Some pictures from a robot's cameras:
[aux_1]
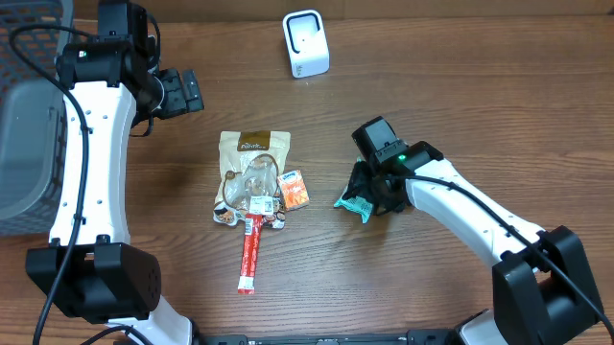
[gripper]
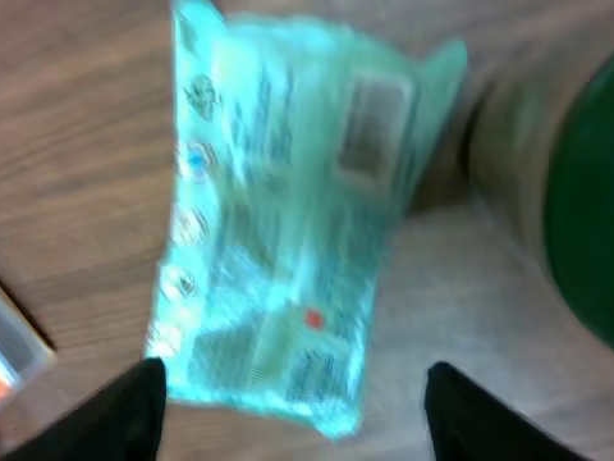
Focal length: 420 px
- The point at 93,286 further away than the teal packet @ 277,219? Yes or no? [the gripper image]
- yes
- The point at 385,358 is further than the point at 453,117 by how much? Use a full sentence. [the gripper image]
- Behind the point at 453,117, at a greater camera distance, sits the point at 385,358, by 0.03 m.
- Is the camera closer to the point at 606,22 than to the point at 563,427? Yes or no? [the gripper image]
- yes
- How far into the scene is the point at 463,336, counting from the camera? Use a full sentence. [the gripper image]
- The camera is separated from the point at 463,336 by 0.14 m.
